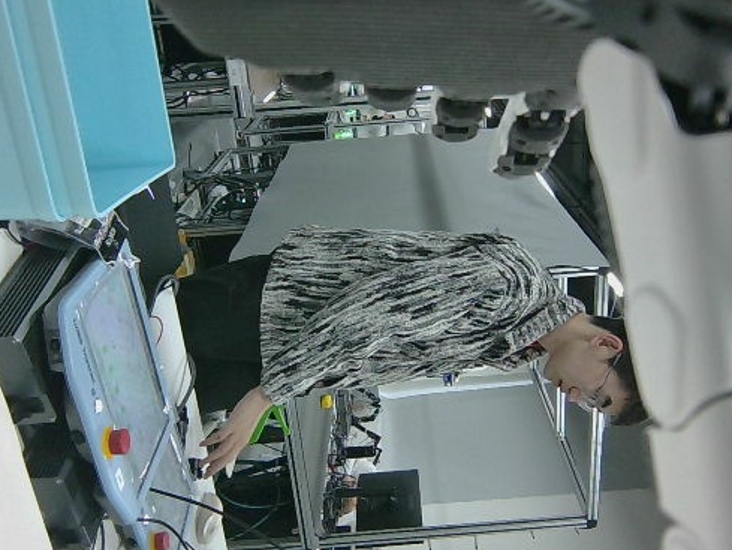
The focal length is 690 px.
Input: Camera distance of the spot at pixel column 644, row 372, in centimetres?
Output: Roughly 16.4 centimetres from the viewpoint.
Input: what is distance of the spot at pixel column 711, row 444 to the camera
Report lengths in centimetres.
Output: Roughly 15.5 centimetres from the viewpoint.
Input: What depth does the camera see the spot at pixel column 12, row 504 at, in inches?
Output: I'd estimate 25.6 inches.
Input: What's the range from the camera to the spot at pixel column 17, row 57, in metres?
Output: Depth: 0.538 metres.
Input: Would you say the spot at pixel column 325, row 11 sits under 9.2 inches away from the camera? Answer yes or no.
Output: Yes
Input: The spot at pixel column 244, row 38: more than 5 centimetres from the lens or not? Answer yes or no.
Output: Yes
